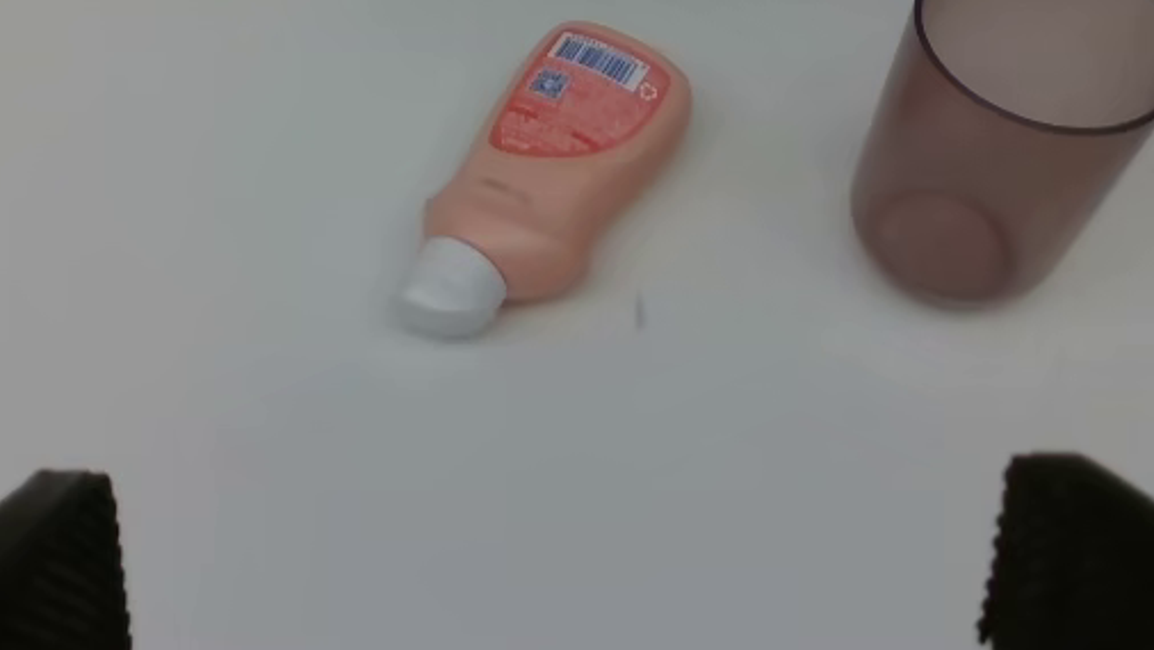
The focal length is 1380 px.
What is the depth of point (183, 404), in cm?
39.9
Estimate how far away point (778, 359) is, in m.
0.413
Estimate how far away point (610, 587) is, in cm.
37.0
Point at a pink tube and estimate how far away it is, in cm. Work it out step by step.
Location: (550, 169)
Edge pixels: (442, 339), (641, 44)
Size in the image = √((641 − 442)² + (339 − 44)²) = 356 px
Actual size ≈ 11.5 cm
Distance = focal length × actual size ÷ size in the image = 1380 × 11.5 ÷ 356 = 44.6 cm
